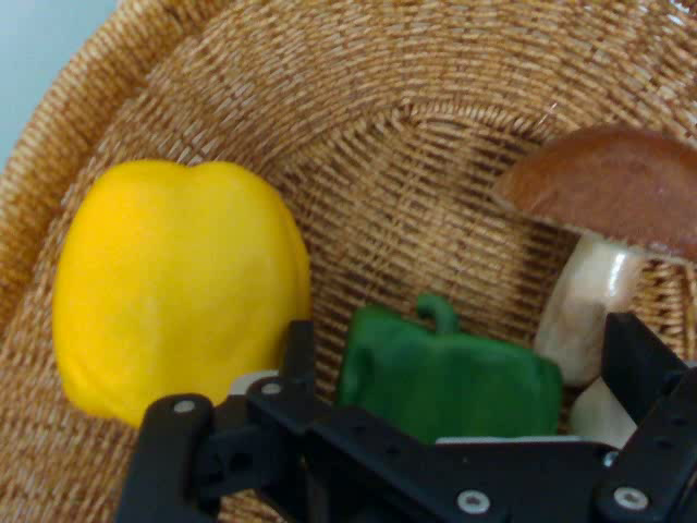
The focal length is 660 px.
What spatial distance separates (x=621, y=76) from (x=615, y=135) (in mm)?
56

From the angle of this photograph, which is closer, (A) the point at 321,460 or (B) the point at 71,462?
(A) the point at 321,460

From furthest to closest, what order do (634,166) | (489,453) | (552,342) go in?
(552,342)
(634,166)
(489,453)

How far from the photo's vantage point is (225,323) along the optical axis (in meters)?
0.18

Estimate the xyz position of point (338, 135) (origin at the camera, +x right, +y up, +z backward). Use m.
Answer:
(-0.004, 0.048, -0.253)

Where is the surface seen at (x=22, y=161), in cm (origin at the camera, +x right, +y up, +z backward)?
(-9.3, 2.8, -19.0)

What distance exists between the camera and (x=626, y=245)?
174 millimetres

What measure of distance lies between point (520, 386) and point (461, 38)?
5.11 inches

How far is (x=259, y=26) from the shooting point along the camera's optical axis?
0.732 ft

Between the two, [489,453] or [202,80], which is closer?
[489,453]

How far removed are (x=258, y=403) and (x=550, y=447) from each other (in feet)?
0.18

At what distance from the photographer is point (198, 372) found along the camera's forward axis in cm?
18.1

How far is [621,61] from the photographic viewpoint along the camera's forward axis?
23.0 cm

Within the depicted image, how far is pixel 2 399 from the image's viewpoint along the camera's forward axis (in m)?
0.21

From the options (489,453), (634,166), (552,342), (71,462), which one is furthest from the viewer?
(71,462)

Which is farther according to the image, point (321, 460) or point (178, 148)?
point (178, 148)

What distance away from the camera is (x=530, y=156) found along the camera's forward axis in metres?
0.20

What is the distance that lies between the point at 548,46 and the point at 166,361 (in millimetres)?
168

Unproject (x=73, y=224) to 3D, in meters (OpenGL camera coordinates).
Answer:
(-0.079, 0.010, -0.190)

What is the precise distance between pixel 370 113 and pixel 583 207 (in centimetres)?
10.2

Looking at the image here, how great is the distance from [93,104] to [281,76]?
6.6 cm

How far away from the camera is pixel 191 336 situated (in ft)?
0.59

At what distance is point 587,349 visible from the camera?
0.20 metres
